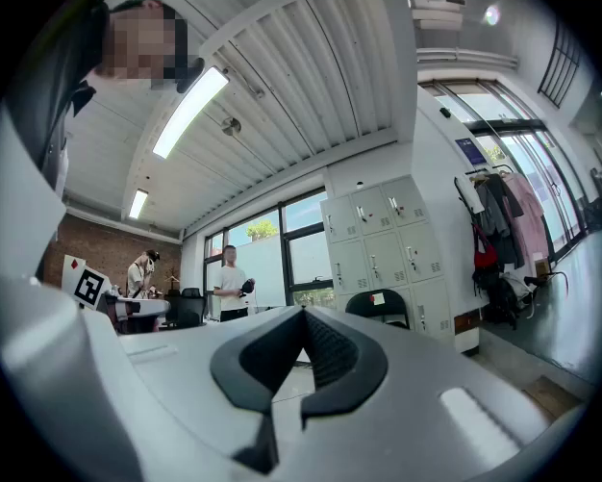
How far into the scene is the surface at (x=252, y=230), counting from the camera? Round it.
10 feet
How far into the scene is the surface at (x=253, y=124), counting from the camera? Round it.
5 feet
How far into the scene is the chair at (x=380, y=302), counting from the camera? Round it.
3 feet
